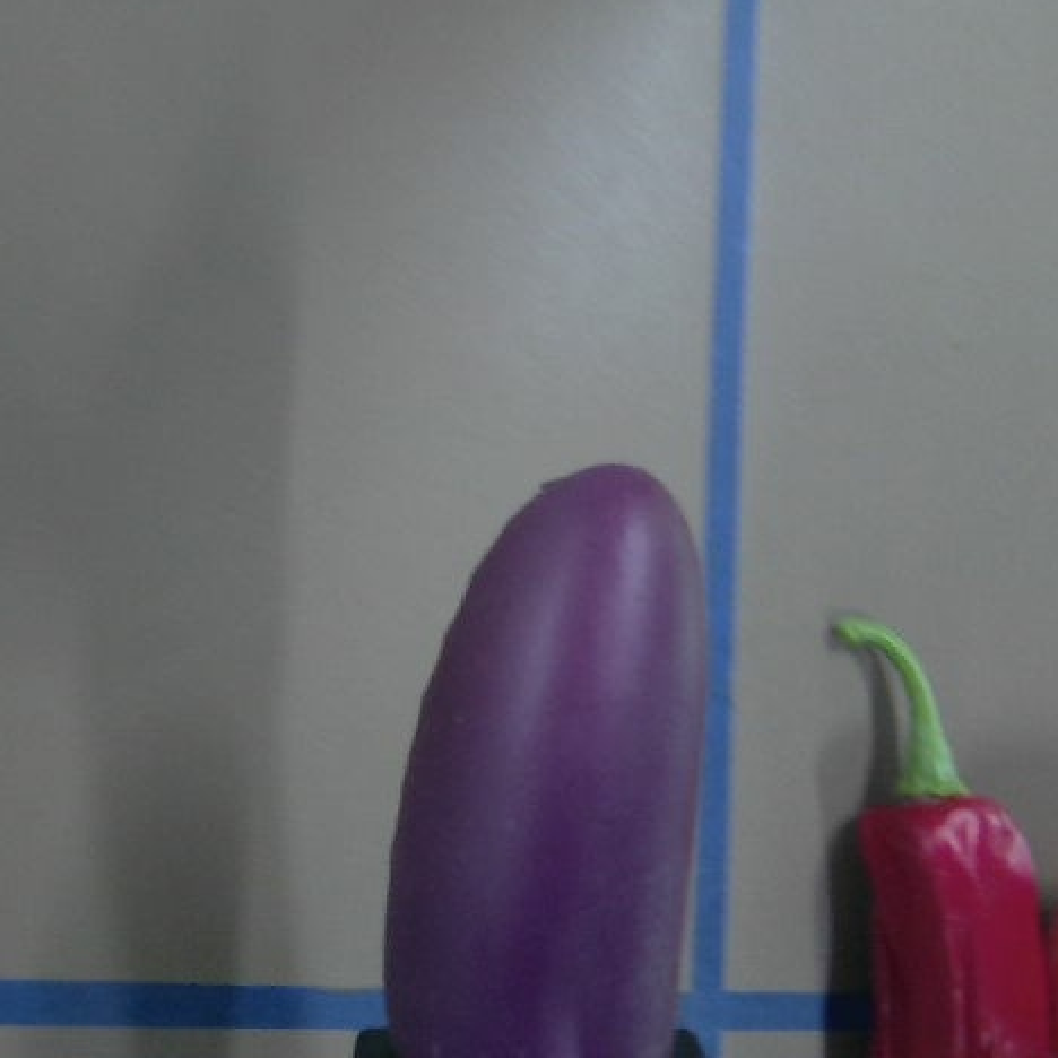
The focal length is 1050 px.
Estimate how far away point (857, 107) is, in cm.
30.3
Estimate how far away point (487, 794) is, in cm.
12.0
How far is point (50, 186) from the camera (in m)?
0.248
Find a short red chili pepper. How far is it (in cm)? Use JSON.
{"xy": [961, 977], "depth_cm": 24.9}
